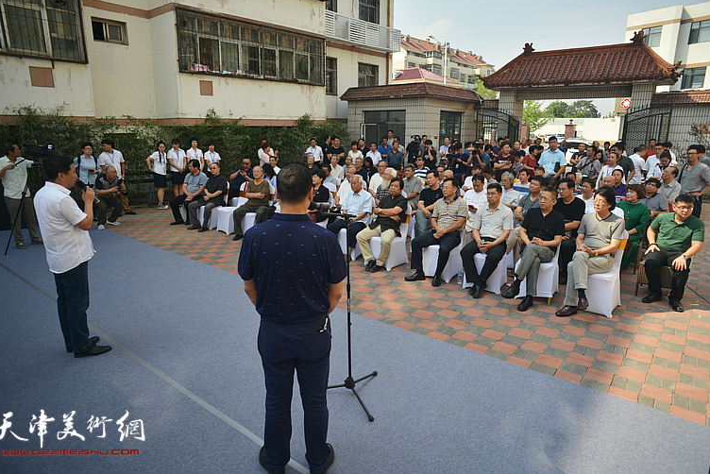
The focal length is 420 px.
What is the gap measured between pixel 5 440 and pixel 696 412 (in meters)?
4.90

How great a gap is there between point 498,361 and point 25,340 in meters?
4.59

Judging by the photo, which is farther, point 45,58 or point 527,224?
point 45,58

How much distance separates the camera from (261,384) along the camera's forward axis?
11.4 feet

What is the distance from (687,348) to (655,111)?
456 inches

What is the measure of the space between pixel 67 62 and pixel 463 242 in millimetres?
10120

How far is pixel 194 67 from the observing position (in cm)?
1204

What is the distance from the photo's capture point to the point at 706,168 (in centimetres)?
750

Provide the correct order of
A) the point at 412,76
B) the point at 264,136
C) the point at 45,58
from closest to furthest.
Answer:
the point at 45,58 → the point at 264,136 → the point at 412,76

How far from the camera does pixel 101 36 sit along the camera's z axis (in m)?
11.5

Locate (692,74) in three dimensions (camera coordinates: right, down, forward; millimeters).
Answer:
(23106, -11142, 28478)

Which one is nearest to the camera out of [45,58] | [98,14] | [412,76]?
[45,58]

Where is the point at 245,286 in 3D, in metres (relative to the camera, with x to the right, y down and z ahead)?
(-0.62, 0.28, 2.42)

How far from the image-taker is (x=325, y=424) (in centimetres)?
245

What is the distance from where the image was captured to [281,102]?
47.7 ft

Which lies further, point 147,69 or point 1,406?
point 147,69

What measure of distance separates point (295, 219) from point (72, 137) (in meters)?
10.2

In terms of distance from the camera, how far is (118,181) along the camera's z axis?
930 centimetres

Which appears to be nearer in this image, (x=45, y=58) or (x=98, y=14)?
(x=45, y=58)

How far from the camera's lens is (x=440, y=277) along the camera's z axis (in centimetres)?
590

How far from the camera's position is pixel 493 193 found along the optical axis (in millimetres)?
5446

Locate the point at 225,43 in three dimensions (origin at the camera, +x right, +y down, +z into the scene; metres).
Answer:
(-3.92, -5.83, 12.66)

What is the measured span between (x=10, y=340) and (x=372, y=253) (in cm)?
447
